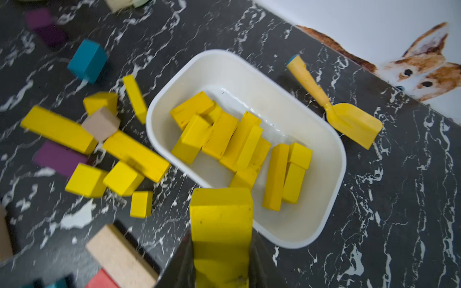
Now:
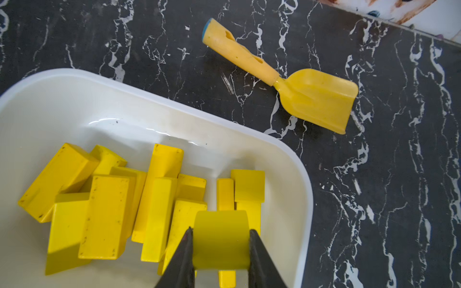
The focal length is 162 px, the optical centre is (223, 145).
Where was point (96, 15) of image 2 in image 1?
[225, 32]
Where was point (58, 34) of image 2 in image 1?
[203, 36]
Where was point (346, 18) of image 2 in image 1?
[379, 83]
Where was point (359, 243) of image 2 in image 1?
[366, 236]
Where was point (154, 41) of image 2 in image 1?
[254, 56]
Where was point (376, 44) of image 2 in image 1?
[399, 106]
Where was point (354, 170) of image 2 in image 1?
[370, 182]
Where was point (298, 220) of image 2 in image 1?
[332, 178]
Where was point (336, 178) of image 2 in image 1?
[356, 183]
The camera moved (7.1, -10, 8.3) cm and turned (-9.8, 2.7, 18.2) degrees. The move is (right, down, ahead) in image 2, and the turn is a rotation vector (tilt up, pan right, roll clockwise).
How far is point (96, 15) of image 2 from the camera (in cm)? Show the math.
Match in image 1: (225, 32)
Lens distortion: small, but non-square pixels can throw off triangulation
Depth ≈ 19.4 cm
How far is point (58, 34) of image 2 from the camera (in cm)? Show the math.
Match in image 1: (203, 36)
Lens distortion: small, but non-square pixels can throw off triangulation
Depth ≈ 18.6 cm
